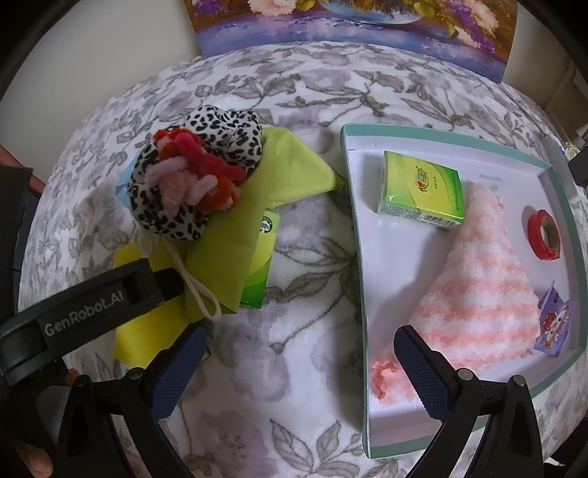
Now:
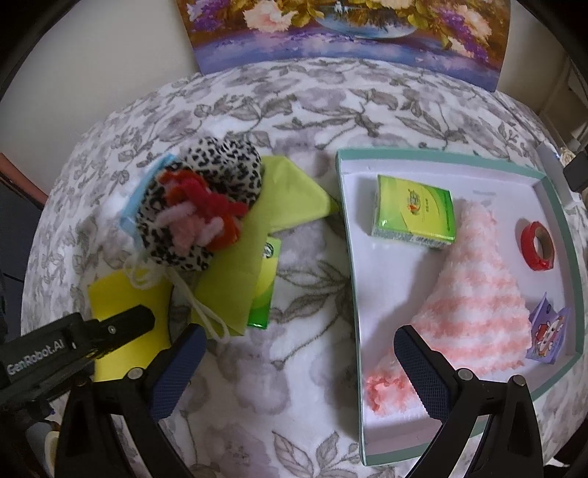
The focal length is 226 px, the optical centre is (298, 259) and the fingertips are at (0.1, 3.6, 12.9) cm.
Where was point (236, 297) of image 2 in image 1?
[230, 271]
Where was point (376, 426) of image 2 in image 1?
[381, 416]
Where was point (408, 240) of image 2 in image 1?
[416, 218]
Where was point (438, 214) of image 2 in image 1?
[446, 192]
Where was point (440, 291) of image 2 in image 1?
[449, 271]
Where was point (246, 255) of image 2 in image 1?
[242, 226]
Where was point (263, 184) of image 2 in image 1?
[264, 153]
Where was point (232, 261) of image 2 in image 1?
[227, 232]
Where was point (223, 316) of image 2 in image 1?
[216, 292]
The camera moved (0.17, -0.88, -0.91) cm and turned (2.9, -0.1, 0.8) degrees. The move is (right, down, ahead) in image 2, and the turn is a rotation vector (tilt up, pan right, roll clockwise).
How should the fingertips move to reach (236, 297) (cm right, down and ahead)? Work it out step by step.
Same point in image 1: (230, 271)
Lens distortion: small
Corrected for the turn = (230, 271) rotated by (-2.9, 0.1, -0.8) degrees = (230, 283)
Disparity in y = 283 - 297 = -14 px
Pixels from centre = 283 - 259 = 24 px
Depth = (focal length * move down - pixels from centre * move ahead) / disparity = (226 * (-0.88) - 24 * (-0.91)) / (-14) = (-198.88 - (-21.84)) / (-14) = -177.04 / (-14) = 12.6 cm
Right of the camera: about -3.6 cm
Down from the camera: about 2.2 cm
From the fingertips = (right, down, depth) - fingertips = (-3.6, 2.2, 12.6) - (0.1, 3.6, 12.9) = (-3.7, -1.4, -0.3) cm
If I closed now, would that point be between the fingertips? maybe
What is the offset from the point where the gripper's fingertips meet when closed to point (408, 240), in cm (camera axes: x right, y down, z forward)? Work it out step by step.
Same point in image 1: (416, 218)
Lens distortion: too large to triangulate
Depth by eye: about 15.2 cm
Right of the camera: about 8.1 cm
Down from the camera: about -1.4 cm
From the fingertips = (right, down, depth) - fingertips = (8.1, -1.4, 15.2) - (0.1, 3.6, 12.9) = (8.0, -5.0, 2.3) cm
If I closed now, would that point be between the fingertips? no
